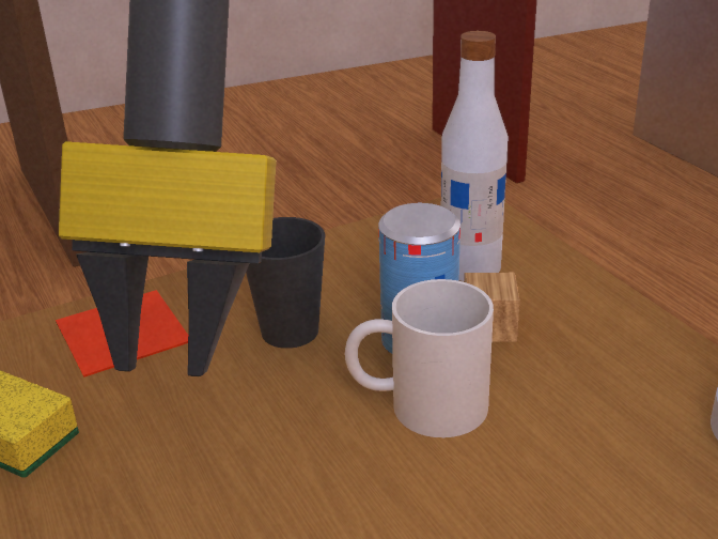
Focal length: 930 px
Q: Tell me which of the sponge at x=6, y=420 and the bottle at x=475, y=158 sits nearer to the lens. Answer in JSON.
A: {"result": "sponge"}
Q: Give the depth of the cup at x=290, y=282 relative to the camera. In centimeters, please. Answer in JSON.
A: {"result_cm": 77.1}
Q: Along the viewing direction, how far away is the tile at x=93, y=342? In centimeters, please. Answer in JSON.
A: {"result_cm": 82.8}
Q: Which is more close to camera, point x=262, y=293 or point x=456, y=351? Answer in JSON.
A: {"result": "point x=456, y=351"}
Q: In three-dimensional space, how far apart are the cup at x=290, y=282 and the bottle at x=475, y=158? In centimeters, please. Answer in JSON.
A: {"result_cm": 20.3}
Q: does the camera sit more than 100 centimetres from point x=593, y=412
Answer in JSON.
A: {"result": false}
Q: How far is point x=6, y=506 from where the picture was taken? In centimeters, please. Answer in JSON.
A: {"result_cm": 66.6}
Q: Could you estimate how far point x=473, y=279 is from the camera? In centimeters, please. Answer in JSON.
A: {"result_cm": 81.6}
